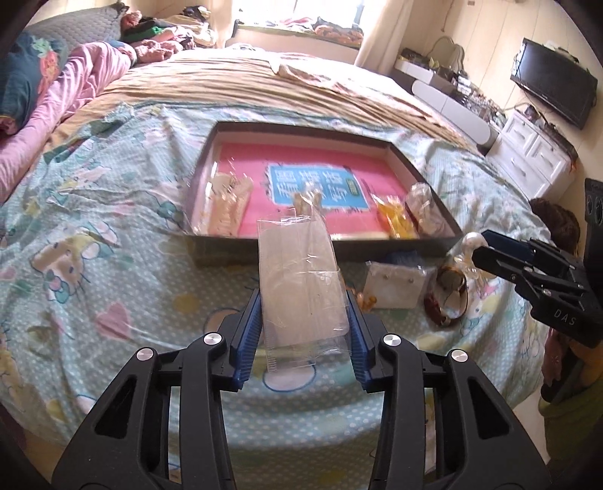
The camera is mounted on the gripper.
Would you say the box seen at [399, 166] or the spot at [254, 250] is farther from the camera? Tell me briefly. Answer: The box seen at [399, 166], it's more distant.
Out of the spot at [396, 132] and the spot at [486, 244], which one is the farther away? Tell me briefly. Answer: The spot at [396, 132] is more distant.
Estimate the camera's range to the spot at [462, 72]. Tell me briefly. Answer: The depth is 141.0 cm.
